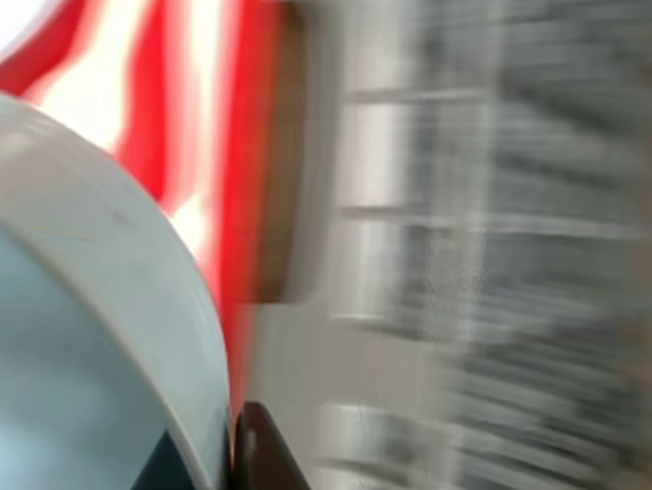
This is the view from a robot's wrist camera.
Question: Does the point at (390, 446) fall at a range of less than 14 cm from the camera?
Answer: no

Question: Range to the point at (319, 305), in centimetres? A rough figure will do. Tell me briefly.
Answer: The point at (319, 305) is at a depth of 32 cm.

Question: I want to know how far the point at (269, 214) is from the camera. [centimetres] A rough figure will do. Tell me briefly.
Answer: From the lens, the point at (269, 214) is about 32 cm away.

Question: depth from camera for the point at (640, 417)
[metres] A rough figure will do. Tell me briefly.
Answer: From the viewpoint of this photo, the point at (640, 417) is 0.66 m away.

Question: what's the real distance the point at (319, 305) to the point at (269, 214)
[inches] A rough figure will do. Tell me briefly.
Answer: The distance of the point at (319, 305) from the point at (269, 214) is about 2 in.

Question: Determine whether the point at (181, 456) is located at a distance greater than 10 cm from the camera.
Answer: no

